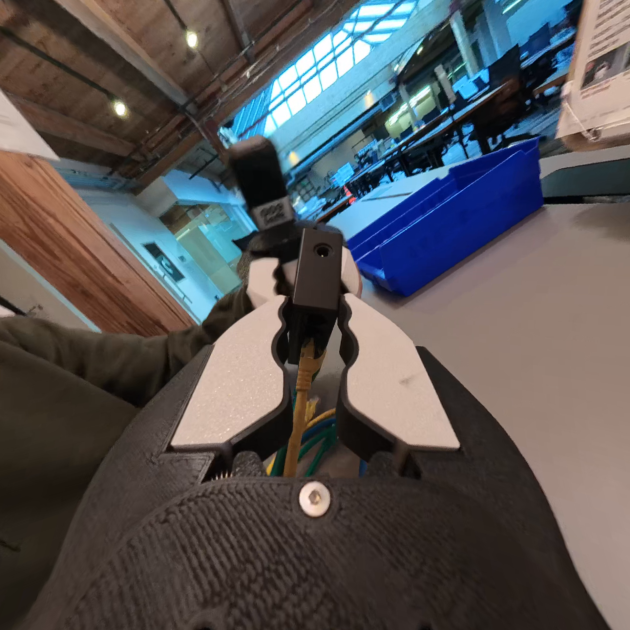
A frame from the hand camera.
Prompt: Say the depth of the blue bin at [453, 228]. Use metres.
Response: 0.41m

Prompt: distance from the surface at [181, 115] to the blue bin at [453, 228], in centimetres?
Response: 574cm

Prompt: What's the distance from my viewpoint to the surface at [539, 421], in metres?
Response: 0.19m

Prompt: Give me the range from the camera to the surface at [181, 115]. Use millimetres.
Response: 4462mm

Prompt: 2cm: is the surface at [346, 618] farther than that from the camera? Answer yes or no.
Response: Yes

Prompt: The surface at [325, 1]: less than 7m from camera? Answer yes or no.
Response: Yes

